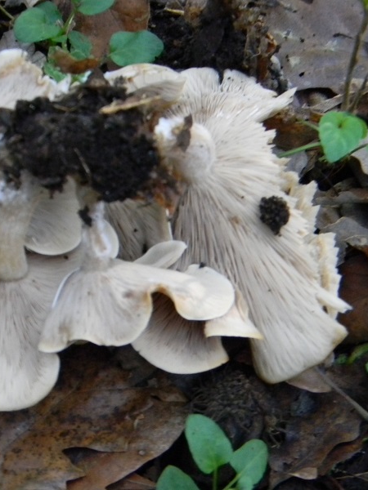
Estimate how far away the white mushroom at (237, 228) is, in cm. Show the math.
Edges: (213, 68), (284, 381)
Physical span ≈ 15.9 cm
Apparent span = √((284 − 213)² + (381 − 68)²) = 321 px
Focal length ≈ 1060 px
Distance from the camera = focal length × physical span ÷ apparent span = 1060 × 15.9 ÷ 321 = 52.5 cm
